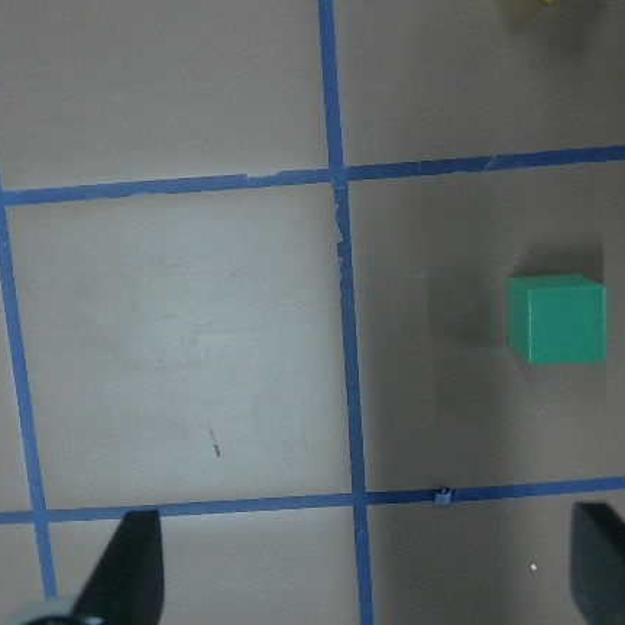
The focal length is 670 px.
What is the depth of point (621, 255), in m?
0.46
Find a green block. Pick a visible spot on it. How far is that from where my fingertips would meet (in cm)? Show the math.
Where the fingertips would meet: at (360, 520), depth ≈ 16.0 cm
Green block: at (557, 313), depth ≈ 42.5 cm
Forward = object depth - fingertip depth = 42.5 - 16.0 = 26.5 cm
Right of the fingertips ≈ 14.4 cm
Down from the fingertips ≈ -3.5 cm
Straight-line distance = √(forward² + right² + down²) = √(26.5² + 14.4² + (-3.5)²) = 30.4 cm
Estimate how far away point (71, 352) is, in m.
0.48
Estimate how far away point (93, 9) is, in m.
0.44
